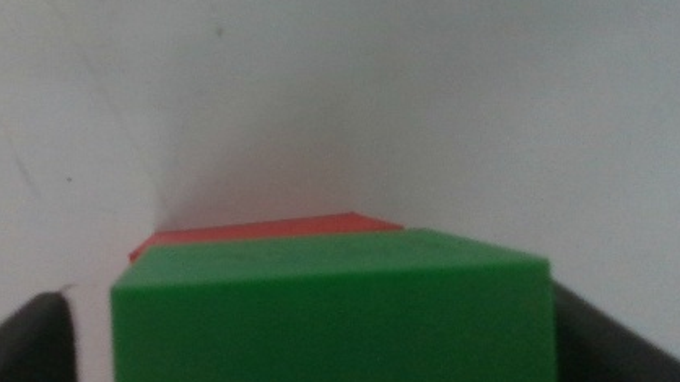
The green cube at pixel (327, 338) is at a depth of 0.09 metres.
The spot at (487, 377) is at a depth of 0.09 metres.
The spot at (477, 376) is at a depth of 0.09 metres.
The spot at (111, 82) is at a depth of 0.17 metres.
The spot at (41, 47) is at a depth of 0.17 metres.
